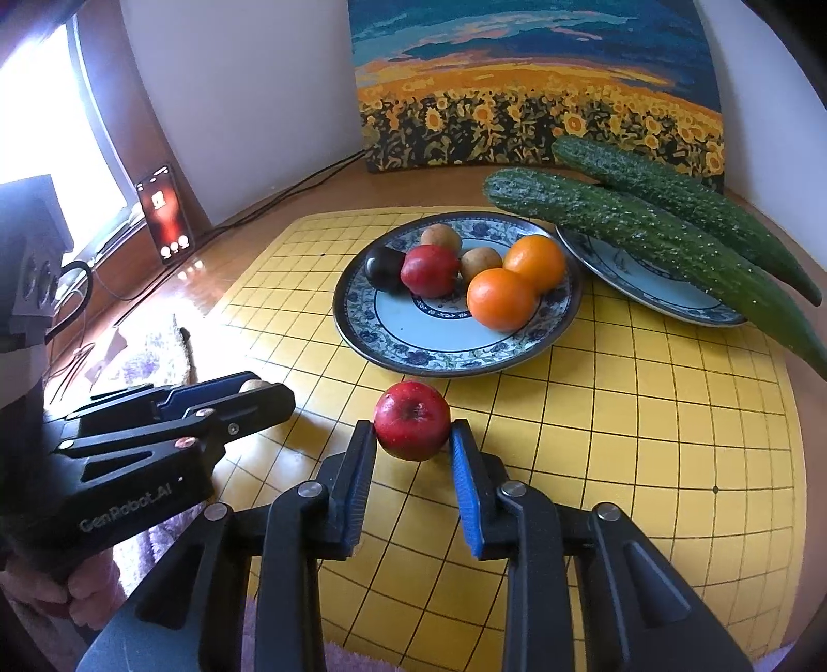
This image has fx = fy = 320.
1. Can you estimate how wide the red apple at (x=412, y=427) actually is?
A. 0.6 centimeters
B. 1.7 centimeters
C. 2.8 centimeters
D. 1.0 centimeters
C.
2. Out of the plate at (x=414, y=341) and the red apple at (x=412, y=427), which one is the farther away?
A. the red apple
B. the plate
B.
